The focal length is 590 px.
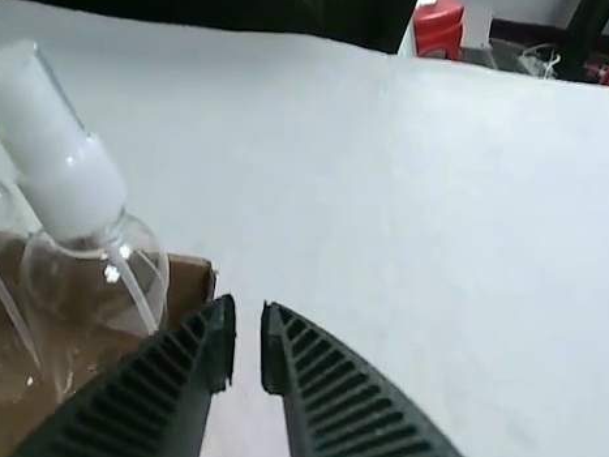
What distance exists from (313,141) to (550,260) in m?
0.149

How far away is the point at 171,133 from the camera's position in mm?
347

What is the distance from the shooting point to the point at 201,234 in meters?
0.293

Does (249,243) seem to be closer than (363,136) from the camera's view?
Yes

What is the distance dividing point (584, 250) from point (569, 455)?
126 millimetres

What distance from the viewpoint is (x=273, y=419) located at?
0.757 ft

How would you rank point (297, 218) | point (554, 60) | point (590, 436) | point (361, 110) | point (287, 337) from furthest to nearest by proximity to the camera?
1. point (554, 60)
2. point (361, 110)
3. point (297, 218)
4. point (590, 436)
5. point (287, 337)

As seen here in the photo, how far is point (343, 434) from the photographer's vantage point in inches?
3.63

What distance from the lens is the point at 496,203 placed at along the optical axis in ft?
1.133

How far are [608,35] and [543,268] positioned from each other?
185.9 cm

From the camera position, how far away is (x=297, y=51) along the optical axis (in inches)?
17.04

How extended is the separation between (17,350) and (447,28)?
1.205 m

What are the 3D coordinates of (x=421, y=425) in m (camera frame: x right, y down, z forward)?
(0.018, 0.031, 0.094)

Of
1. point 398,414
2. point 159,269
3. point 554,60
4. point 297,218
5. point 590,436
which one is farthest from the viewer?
point 554,60

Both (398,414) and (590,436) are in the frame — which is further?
(590,436)

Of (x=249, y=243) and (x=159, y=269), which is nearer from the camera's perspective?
(x=159, y=269)

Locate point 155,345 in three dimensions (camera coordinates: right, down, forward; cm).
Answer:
(-2.9, 2.3, 11.5)

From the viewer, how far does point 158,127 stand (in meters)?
0.349

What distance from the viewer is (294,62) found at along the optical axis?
42.2 cm

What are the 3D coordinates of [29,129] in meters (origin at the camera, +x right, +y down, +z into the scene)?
(-0.058, -0.021, 0.122)

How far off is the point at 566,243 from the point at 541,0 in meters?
1.807

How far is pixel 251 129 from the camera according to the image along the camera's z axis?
360 millimetres

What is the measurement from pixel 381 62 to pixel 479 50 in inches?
61.29
